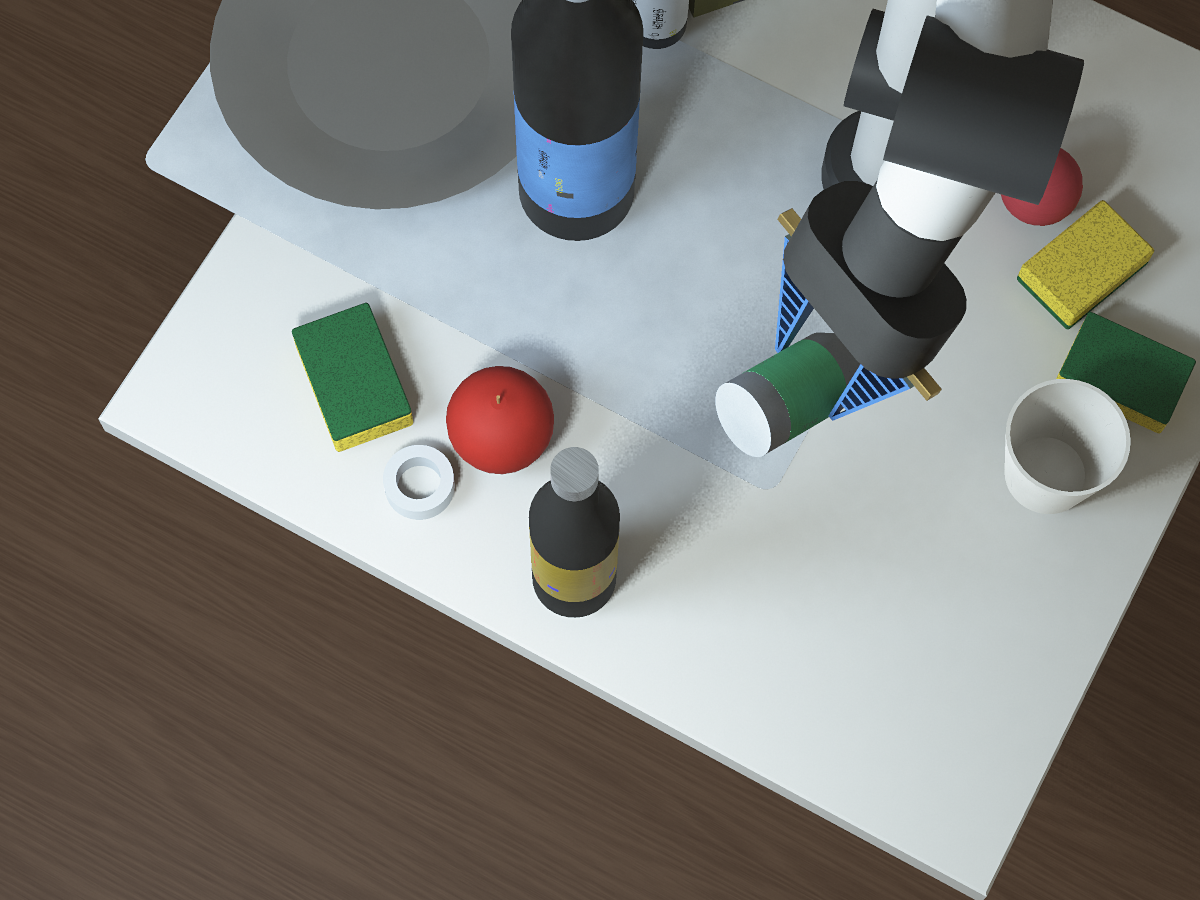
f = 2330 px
<question>What is the direct line distance between the point at x=418, y=151 and the cup at x=1063, y=445, in m? Use a full sentence.</question>
<answer>The 3D distance between the point at x=418, y=151 and the cup at x=1063, y=445 comes to 0.53 metres.</answer>
<question>Estimate the distance from the camera to the sponge at x=1085, y=264. Answer in m. Use a full sentence.</question>
<answer>The camera sees the sponge at x=1085, y=264 at a depth of 1.72 metres.</answer>
<question>Would you say the point at x=265, y=469 lies more than 2.9 metres from where the camera is?</question>
<answer>no</answer>
